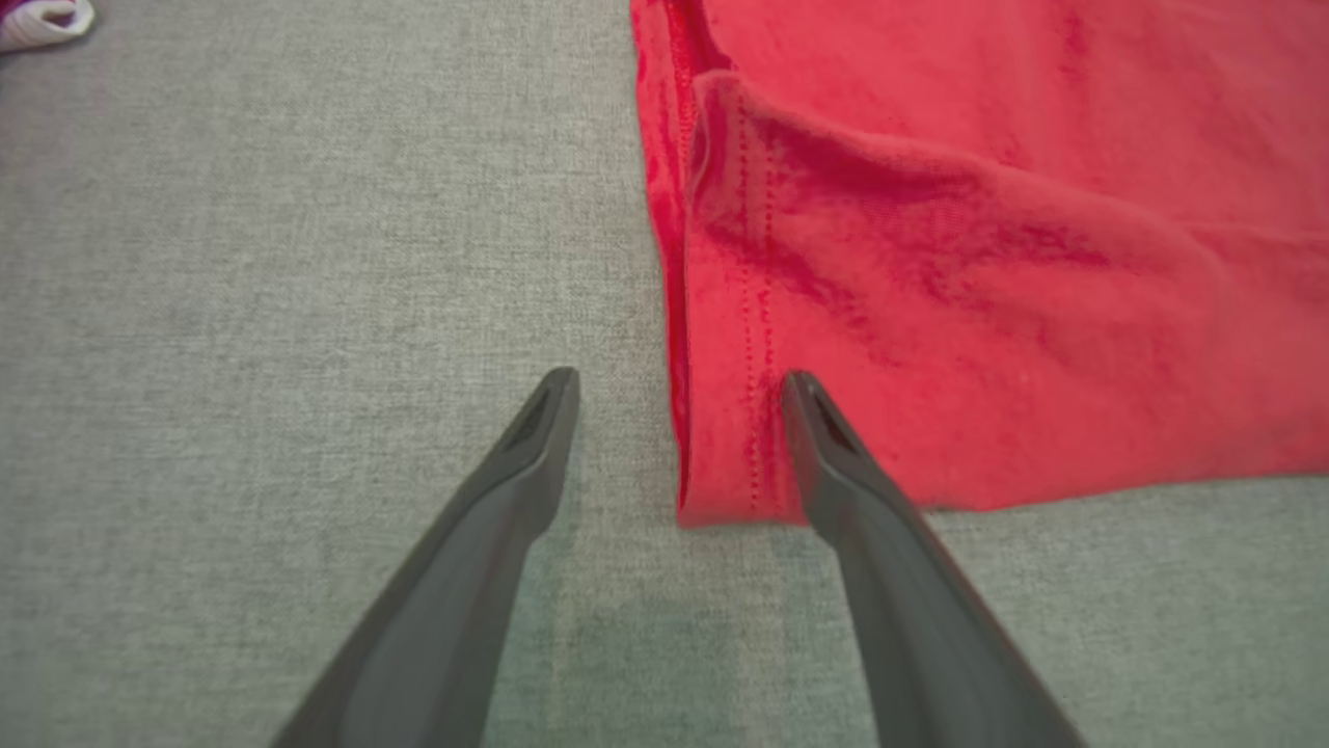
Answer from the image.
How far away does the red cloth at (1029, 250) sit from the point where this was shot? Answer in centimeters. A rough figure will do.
12 cm
